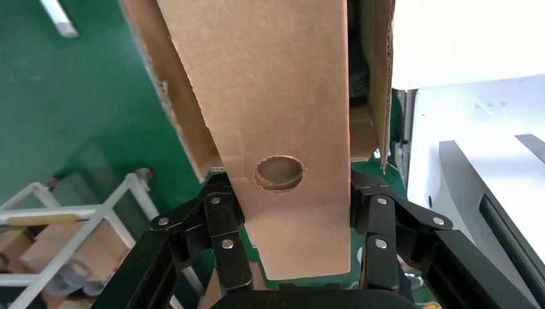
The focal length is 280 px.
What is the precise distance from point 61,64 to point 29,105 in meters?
0.366

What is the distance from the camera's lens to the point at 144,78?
126.8 cm

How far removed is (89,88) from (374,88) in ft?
4.590

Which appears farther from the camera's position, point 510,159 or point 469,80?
point 510,159

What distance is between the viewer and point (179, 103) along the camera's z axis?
0.395 metres

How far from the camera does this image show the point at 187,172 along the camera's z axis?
1581 millimetres

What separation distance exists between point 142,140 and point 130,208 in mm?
509

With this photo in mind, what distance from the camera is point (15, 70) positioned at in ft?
4.369

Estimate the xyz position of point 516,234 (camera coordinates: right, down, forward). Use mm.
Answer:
(536, 169, 612)

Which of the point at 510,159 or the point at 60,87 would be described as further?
the point at 60,87

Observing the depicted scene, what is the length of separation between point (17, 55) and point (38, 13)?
0.900 ft

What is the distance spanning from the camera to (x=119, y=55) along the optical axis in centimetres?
121.8

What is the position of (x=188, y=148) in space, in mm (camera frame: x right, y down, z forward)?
(-125, -14, 411)

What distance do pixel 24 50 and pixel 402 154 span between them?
1712 millimetres

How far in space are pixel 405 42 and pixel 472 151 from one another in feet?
1.913

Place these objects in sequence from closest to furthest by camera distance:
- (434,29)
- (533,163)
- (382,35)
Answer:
(382,35)
(434,29)
(533,163)

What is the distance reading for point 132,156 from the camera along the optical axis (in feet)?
5.135

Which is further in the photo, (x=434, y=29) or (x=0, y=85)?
(x=0, y=85)

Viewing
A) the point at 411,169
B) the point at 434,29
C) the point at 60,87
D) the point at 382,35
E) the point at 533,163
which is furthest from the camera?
the point at 60,87

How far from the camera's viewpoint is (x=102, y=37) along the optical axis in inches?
46.25

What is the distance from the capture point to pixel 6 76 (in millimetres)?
1357

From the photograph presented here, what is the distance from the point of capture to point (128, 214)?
177.1cm

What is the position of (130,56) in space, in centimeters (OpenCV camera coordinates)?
(-62.4, -44.1, 121.4)
